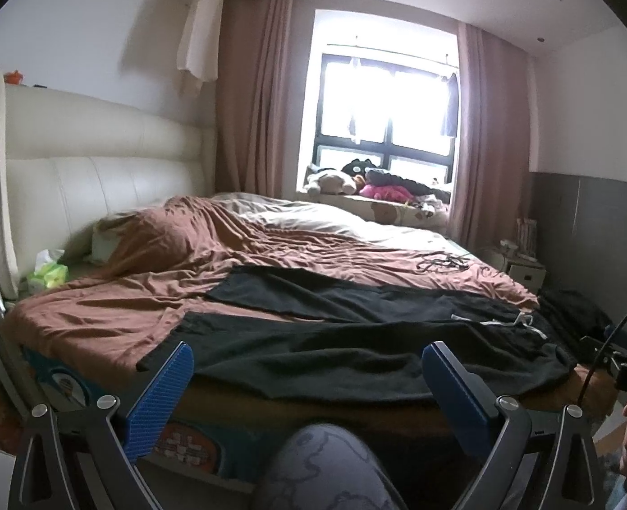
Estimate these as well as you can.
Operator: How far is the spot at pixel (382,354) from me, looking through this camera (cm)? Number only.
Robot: 47.9
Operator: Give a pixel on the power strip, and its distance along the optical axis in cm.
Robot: Not in the image
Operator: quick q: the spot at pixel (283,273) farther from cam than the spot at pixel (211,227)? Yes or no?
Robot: No
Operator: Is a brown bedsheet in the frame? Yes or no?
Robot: Yes
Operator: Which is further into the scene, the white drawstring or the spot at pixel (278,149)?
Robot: spot at pixel (278,149)
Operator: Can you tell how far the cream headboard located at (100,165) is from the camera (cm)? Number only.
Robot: 82.3
